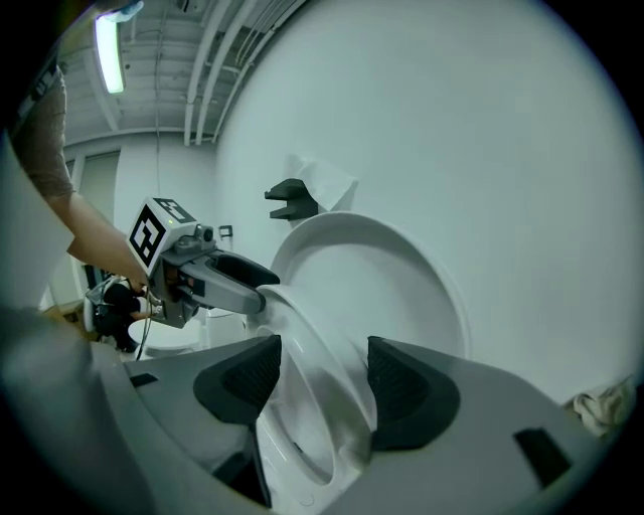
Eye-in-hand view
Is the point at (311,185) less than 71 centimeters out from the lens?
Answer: Yes.
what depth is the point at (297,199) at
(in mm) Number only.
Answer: 462
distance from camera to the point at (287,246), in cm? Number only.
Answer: 26.3
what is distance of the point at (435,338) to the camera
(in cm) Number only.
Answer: 10.6
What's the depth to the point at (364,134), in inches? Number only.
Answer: 11.7
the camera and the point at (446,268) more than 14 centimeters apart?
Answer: Yes.
